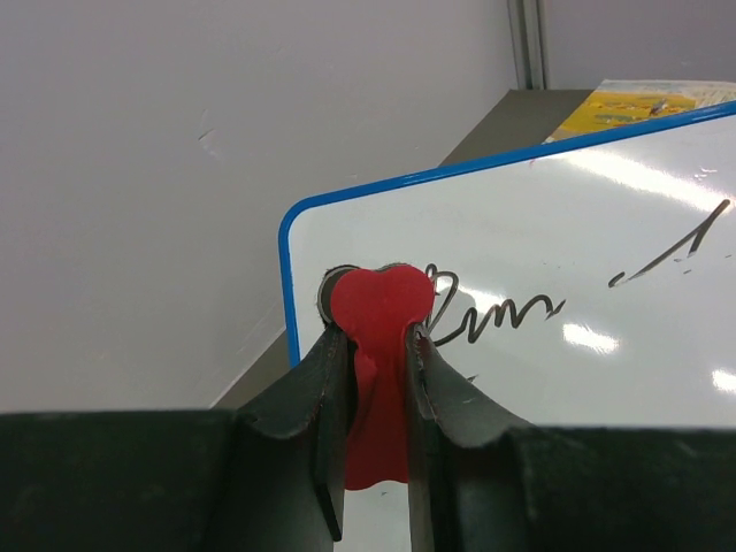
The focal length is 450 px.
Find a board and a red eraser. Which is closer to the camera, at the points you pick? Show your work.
Board: pixel (579, 255), depth: about 18.3 cm
Red eraser: pixel (374, 305), depth: about 13.3 cm
Comparison: 13.3 < 18.3
Closer to the camera: red eraser
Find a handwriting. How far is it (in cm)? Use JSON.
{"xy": [704, 227], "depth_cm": 17.3}
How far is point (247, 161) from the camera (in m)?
0.340
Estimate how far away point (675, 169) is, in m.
0.176
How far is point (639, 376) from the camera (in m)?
0.172
